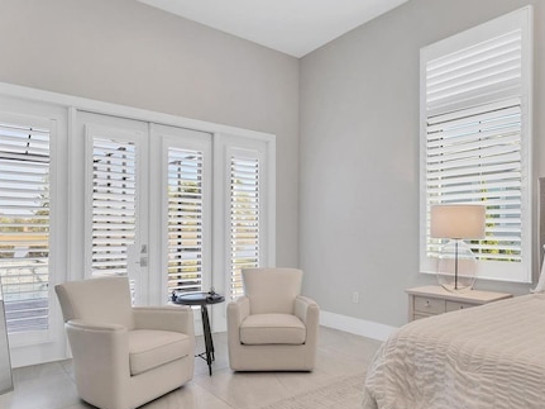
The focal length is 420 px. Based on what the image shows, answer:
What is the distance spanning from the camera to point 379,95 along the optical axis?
455 centimetres

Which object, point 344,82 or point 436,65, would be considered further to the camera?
point 344,82

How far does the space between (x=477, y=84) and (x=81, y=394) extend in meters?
3.92

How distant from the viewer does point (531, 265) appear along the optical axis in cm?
317

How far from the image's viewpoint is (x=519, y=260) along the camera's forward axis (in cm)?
325

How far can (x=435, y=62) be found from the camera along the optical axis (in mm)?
3989

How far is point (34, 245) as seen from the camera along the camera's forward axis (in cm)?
358

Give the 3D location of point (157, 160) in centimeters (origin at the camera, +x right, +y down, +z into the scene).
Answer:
(-118, -45, 434)

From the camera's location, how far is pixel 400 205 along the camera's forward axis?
167 inches

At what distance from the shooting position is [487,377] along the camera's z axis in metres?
1.30

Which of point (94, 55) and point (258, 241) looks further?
point (258, 241)

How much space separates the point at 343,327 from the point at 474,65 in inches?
118

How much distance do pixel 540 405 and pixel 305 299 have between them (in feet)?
8.11

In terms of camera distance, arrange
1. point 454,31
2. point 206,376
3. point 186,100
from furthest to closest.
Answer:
point 186,100, point 454,31, point 206,376

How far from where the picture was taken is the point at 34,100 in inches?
145

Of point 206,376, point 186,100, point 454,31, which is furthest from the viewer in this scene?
point 186,100

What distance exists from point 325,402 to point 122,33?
3.80m

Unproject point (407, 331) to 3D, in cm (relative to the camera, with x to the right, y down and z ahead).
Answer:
(54, 51, 163)

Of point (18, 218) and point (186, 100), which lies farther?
point (186, 100)

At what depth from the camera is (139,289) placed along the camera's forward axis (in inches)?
162

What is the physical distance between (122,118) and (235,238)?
69.4 inches

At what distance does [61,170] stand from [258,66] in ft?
8.66

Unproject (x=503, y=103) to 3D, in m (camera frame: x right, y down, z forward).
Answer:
(1.90, -0.82, 3.45)
